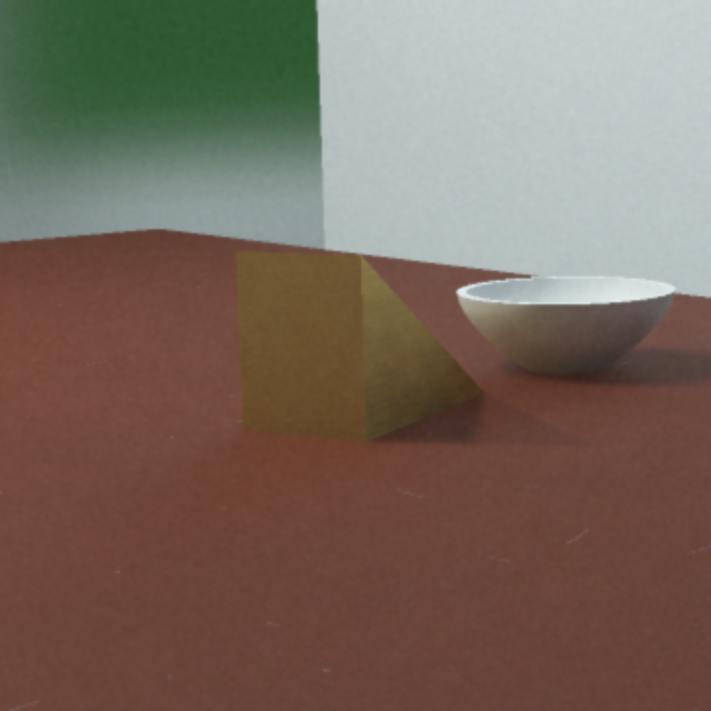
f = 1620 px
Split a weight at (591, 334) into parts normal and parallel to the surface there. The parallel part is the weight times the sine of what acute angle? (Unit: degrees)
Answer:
~52°.
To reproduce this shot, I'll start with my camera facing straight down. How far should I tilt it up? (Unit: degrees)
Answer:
~80°.
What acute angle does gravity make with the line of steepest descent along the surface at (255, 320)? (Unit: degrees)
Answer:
~0°.
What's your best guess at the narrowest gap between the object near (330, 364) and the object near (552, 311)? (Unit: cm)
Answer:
~3.3 cm.
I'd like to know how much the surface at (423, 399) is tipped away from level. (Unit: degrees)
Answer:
~90°.
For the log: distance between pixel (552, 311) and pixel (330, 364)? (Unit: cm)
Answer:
~12.4 cm.
